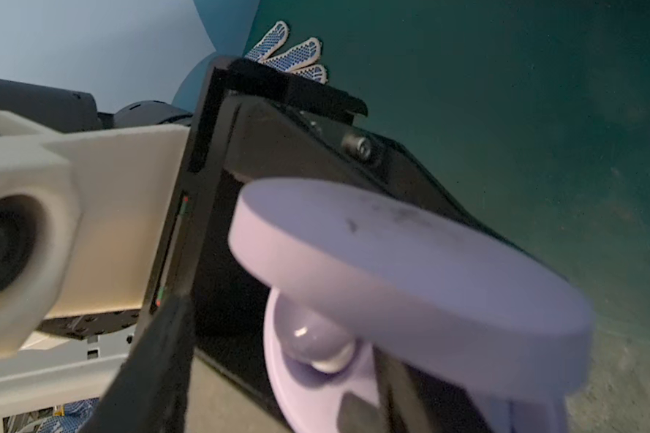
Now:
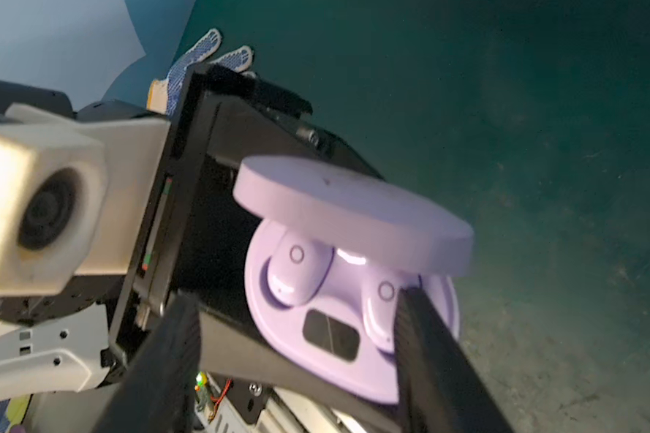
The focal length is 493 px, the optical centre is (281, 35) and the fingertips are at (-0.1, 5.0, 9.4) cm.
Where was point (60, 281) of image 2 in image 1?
[13, 338]
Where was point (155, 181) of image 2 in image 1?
[172, 198]
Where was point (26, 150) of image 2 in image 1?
out of view
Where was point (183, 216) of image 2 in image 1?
[197, 244]
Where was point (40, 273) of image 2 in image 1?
out of view
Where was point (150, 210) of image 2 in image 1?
[166, 234]
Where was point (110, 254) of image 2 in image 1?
[112, 290]
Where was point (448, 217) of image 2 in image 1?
[546, 280]
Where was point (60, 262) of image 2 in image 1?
[14, 314]
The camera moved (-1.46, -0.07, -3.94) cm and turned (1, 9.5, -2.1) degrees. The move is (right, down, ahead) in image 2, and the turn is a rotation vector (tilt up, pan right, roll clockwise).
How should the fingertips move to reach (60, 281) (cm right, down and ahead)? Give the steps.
In image 1: (13, 338)
Lens distortion: small
Corrected for the turn = (13, 338) rotated by (-1, -9.5, 2.1) degrees = (-122, 374)
Disparity in x = -122 - 60 = -182 px
Pixels from centre = -122 - 281 = -403 px
Depth = (focal length × move right - pixels from centre × move ahead) / disparity = (493 × (-1.46) - (-403) × (-3.94)) / (-182) = (-719.78 - 1587.82) / (-182) = -2307.6 / (-182) = 12.7 cm
Right of the camera ≈ -5.7 cm
Down from the camera ≈ 6.0 cm
Offset = (right, down, depth) - fingertips = (-5.7, 6.0, 12.7) - (-0.1, 5.0, 9.4) = (-5.6, 1.0, 3.3) cm
Between the fingers? no
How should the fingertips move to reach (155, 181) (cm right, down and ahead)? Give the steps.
In image 1: (172, 198)
Lens distortion: small
Corrected for the turn = (172, 198) rotated by (-1, -9.5, 2.1) degrees = (75, 211)
Disparity in x = 75 - 155 = -80 px
Pixels from centre = 75 - 281 = -206 px
Depth = (focal length × move right - pixels from centre × move ahead) / disparity = (493 × (-1.46) - (-206) × (-3.94)) / (-80) = (-719.78 - 811.64) / (-80) = -1531.42 / (-80) = 19.1 cm
Right of the camera ≈ -4.9 cm
Down from the camera ≈ 5.3 cm
Offset = (right, down, depth) - fingertips = (-4.9, 5.3, 19.1) - (-0.1, 5.0, 9.4) = (-4.8, 0.3, 9.7) cm
Between the fingers? no
